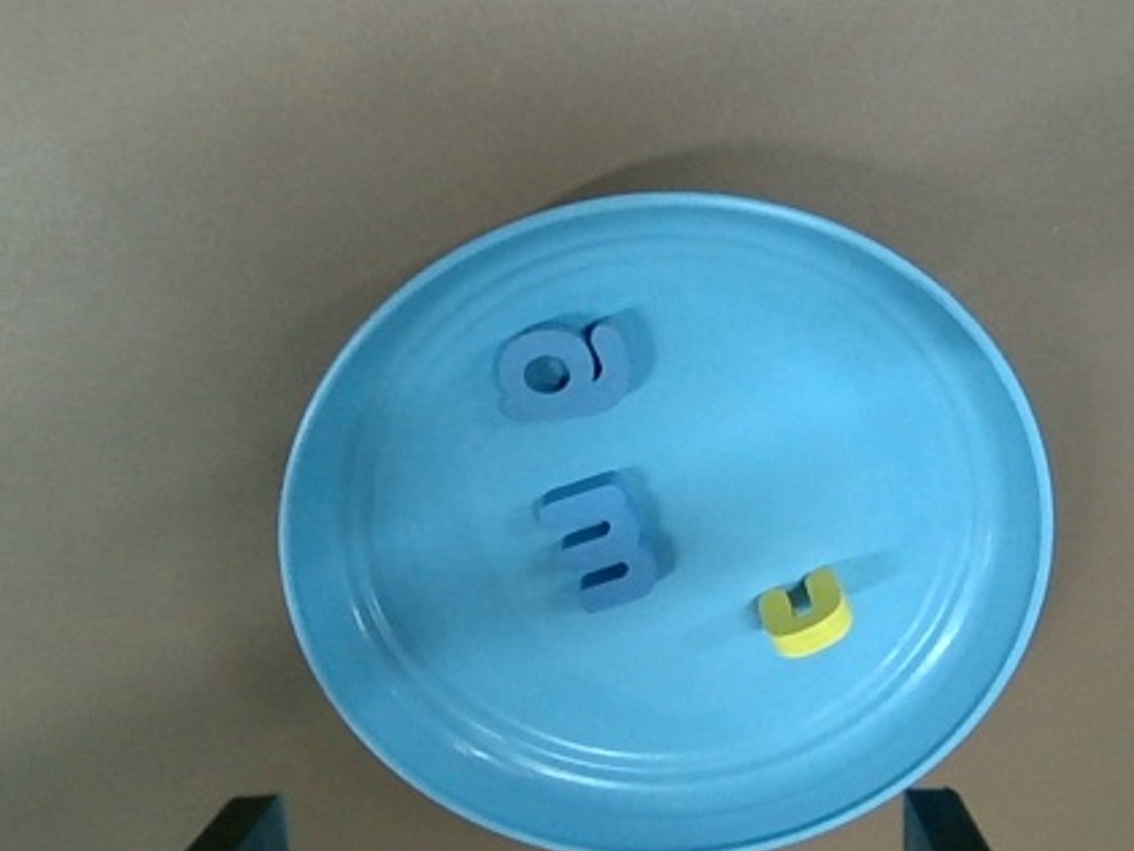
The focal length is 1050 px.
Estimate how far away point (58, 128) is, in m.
0.245
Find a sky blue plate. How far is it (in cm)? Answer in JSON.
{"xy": [422, 695], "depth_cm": 29.8}
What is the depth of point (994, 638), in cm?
28.5
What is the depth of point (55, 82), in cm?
24.0
